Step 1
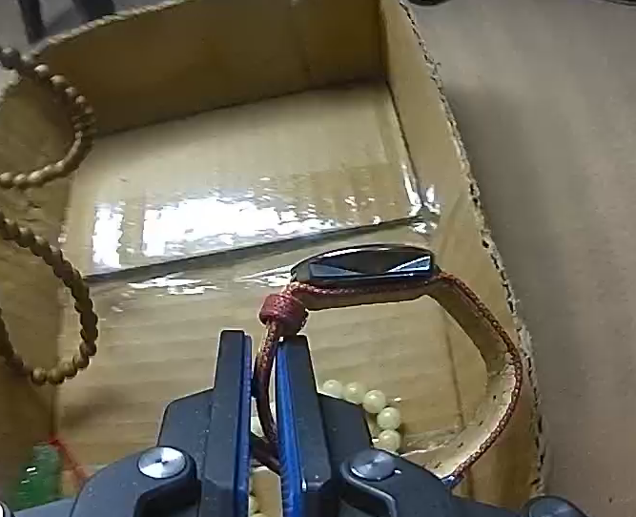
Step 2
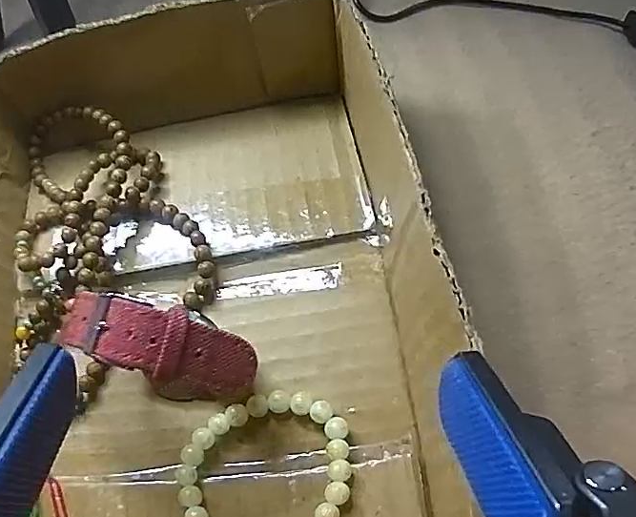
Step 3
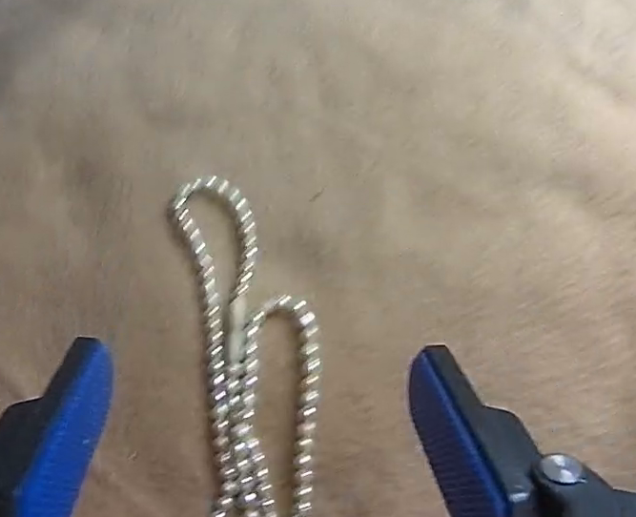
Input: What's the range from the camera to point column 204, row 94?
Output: ~7.8 in
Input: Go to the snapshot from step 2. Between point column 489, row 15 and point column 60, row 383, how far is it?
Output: ~10.9 in
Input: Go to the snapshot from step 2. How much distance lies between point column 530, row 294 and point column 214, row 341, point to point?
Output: ~4.7 in
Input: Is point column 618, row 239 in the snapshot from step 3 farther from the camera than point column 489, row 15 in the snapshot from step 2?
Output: no
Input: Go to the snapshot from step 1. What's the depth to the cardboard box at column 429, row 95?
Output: ~7.4 in
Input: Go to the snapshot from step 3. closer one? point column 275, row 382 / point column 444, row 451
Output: point column 444, row 451
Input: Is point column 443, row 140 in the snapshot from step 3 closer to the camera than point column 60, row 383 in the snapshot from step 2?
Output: no
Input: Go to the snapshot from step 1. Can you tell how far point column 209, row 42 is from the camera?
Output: ~9.3 in
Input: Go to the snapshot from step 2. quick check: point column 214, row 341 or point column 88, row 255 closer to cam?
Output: point column 214, row 341
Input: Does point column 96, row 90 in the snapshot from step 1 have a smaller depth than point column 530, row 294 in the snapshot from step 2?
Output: no
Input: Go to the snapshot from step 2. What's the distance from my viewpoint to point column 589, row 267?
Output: ~8.5 in
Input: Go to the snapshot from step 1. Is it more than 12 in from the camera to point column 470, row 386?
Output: no
